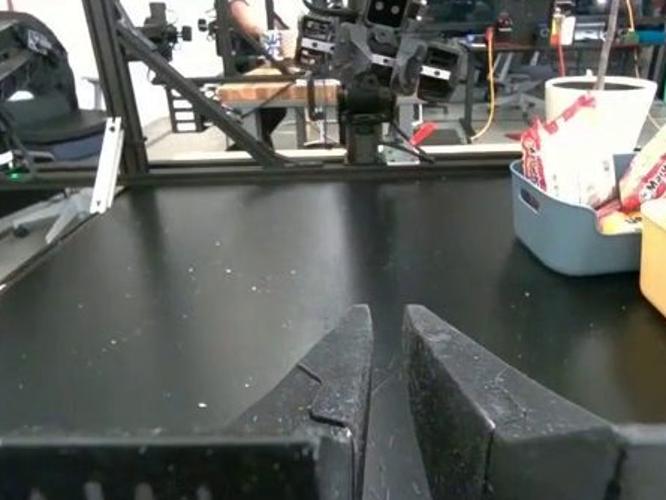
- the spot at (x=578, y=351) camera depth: 33.6 cm
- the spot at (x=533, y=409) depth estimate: 6.2 cm
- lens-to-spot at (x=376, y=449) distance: 27.7 cm
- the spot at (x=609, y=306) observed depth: 38.2 cm
